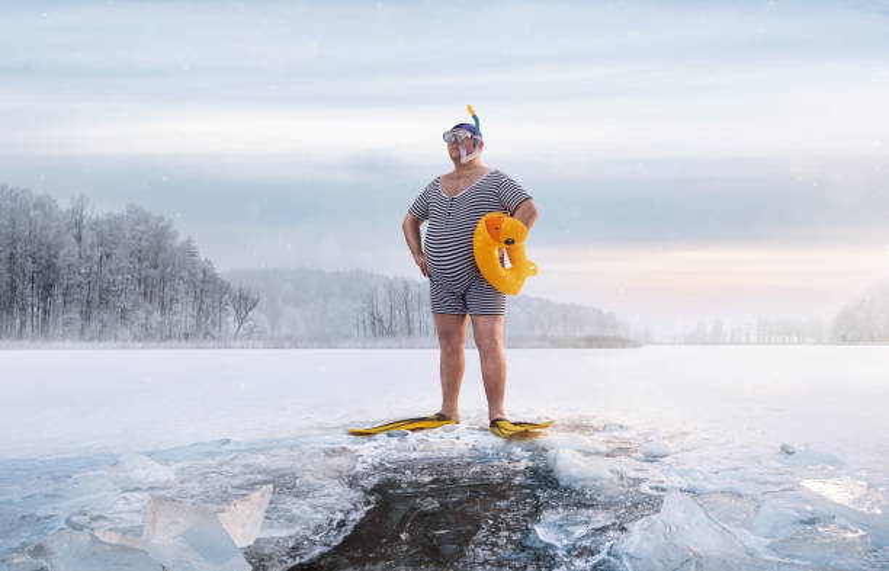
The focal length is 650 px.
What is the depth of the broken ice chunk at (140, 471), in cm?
262.1
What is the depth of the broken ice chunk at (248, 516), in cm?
182.1
